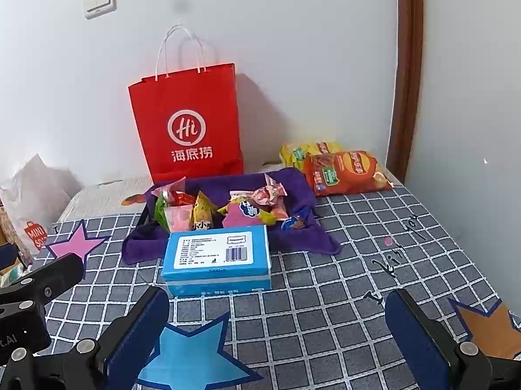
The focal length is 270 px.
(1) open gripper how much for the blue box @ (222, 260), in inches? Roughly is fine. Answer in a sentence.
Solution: Measured across, the blue box @ (222, 260) comes to 4 inches.
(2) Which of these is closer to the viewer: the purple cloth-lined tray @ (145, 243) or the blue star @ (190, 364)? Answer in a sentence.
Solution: Checking the purple cloth-lined tray @ (145, 243) against the blue star @ (190, 364), the one with less depth is the blue star.
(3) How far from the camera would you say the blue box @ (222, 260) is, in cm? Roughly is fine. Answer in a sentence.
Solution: From the lens, the blue box @ (222, 260) is about 37 centimetres away.
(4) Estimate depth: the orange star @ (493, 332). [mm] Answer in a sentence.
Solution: From the viewpoint of this photo, the orange star @ (493, 332) is 282 millimetres away.
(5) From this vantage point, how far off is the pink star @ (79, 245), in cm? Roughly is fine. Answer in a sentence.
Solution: The pink star @ (79, 245) appears at a camera distance of 47 centimetres.
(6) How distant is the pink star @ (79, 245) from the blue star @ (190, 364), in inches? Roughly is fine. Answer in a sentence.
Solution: The distance separating the blue star @ (190, 364) and the pink star @ (79, 245) is roughly 15 inches.
